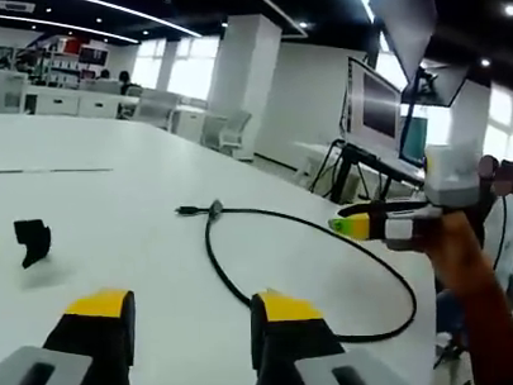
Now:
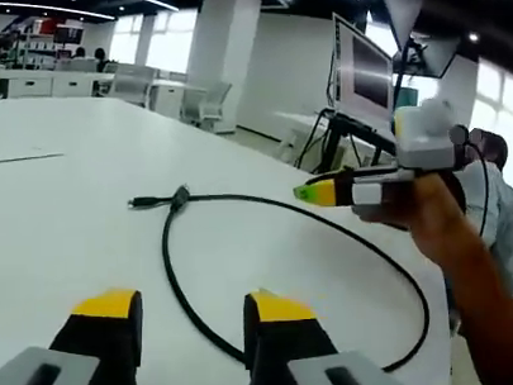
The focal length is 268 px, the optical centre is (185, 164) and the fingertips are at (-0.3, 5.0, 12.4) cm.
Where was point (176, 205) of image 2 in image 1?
[213, 215]
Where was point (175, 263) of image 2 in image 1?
[222, 264]
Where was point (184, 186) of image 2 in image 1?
[218, 200]
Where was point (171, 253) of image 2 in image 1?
[216, 255]
